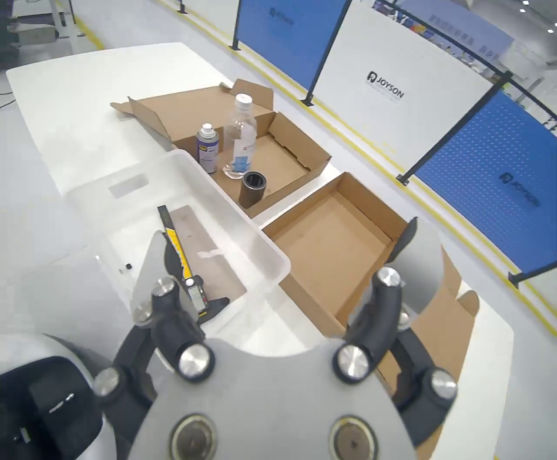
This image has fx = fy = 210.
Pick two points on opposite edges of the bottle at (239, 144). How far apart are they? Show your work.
Real size ≈ 17.9 cm
Edges: (239, 178), (240, 93)
Size in the image = √((240 - 239)² + (178 - 93)²) = 85 px
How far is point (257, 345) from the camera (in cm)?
33.1
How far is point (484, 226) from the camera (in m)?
1.911
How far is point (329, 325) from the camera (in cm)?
33.6
